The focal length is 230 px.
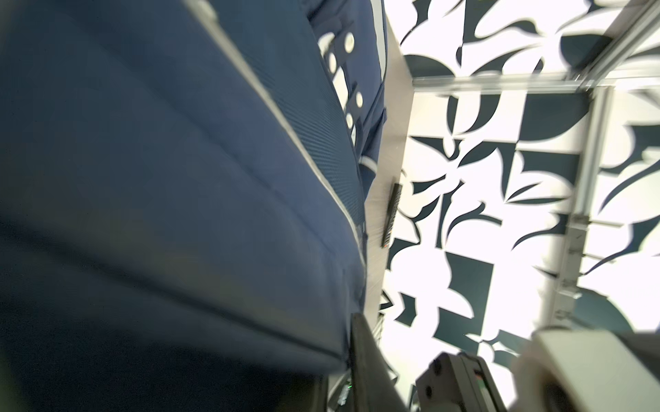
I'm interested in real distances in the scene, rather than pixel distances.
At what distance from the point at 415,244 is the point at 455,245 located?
0.388ft

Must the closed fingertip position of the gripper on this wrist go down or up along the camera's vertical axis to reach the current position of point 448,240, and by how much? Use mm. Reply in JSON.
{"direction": "down", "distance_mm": 74}

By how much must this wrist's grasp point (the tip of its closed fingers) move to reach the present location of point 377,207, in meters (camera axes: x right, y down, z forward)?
(0.103, -0.028, 0.489)

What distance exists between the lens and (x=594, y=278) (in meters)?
0.56

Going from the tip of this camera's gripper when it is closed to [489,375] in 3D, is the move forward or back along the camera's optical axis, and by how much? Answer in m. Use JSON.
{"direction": "forward", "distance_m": 0.024}

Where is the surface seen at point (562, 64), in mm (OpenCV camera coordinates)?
(560, -311, 572)

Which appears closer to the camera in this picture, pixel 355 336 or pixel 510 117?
pixel 355 336

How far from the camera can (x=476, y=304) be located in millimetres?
686

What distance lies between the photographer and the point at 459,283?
0.71 m

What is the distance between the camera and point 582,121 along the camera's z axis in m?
0.59

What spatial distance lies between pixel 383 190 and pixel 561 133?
19.47 inches

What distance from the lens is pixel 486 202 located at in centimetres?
68.3

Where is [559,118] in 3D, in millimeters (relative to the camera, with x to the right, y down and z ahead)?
(593, -197, 616)

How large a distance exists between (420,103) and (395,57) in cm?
23.8

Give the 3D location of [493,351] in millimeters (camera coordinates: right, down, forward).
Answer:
(450, 415, 666)

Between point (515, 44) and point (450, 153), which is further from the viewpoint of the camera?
point (450, 153)

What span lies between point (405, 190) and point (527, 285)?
0.41 meters

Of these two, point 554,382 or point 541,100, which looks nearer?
point 554,382

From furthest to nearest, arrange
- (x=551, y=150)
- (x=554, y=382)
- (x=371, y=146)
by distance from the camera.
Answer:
(x=551, y=150), (x=371, y=146), (x=554, y=382)

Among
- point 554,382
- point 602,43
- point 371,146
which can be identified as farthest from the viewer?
point 602,43

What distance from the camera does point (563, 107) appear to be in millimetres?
612

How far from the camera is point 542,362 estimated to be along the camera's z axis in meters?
0.07

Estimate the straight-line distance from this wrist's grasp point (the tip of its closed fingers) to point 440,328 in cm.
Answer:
78.6

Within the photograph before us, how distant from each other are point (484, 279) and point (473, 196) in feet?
0.76

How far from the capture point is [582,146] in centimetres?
59.3

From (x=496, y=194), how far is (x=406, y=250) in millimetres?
307

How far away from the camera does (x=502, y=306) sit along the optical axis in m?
0.66
